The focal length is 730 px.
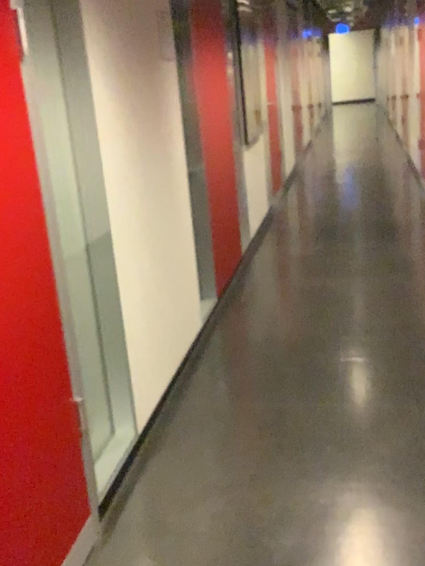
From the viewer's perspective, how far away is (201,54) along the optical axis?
14.2ft

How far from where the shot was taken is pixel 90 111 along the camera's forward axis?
249 centimetres

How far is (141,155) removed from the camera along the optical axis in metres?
3.05

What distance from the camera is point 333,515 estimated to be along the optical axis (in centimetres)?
236

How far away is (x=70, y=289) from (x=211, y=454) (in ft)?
2.78

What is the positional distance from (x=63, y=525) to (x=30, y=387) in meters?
0.47

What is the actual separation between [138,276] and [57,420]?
0.96 meters

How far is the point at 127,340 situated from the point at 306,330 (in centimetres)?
146

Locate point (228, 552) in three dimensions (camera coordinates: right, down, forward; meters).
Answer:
(0.05, 0.82, 2.22)

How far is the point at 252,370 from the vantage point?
3530mm

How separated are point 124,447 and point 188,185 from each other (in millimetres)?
1647

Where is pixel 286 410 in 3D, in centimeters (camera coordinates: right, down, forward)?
(31, 54, 308)

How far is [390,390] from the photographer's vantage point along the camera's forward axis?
3178 mm

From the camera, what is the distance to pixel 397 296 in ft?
14.3

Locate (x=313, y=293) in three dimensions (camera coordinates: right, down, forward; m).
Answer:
(0.62, 0.06, 4.53)

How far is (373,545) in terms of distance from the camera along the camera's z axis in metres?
2.20

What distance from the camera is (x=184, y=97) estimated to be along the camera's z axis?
3.93 m
